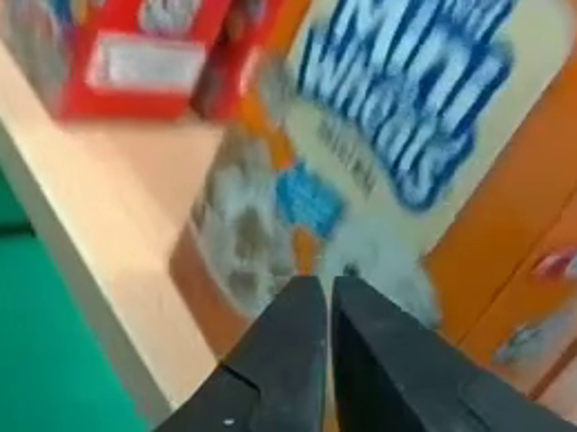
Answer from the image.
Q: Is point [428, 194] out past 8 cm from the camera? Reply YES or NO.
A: YES.
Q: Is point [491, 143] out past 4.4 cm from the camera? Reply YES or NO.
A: YES.
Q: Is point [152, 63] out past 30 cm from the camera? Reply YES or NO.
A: NO.
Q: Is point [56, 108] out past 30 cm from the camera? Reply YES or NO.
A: NO.
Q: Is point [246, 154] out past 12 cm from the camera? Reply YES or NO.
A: YES.
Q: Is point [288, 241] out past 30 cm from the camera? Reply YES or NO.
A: NO.
